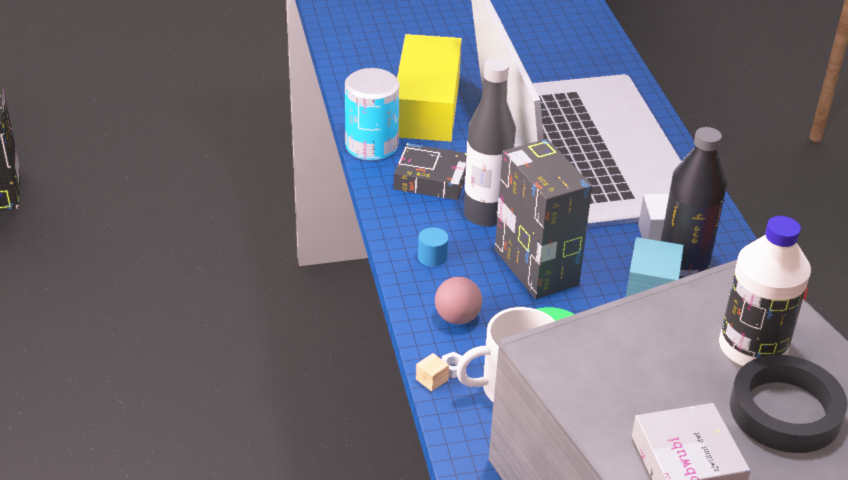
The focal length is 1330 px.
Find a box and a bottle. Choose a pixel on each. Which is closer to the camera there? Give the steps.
Box: pixel (431, 171), depth ≈ 179.2 cm
Bottle: pixel (766, 294), depth ≈ 125.1 cm
Comparison: 125.1 < 179.2
Closer: bottle
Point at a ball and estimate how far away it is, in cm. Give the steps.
Location: (458, 300)
Edges: (435, 300), (481, 300)
Size in the image = 481 - 435 = 46 px
Actual size ≈ 5.4 cm
Distance from the camera = focal length * actual size / size in the image = 1330 * 5.4 / 46 = 156.1 cm
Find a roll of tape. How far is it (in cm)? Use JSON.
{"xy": [779, 429], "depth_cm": 121.7}
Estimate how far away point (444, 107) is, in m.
1.860
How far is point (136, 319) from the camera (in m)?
2.520
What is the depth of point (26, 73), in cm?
316.5
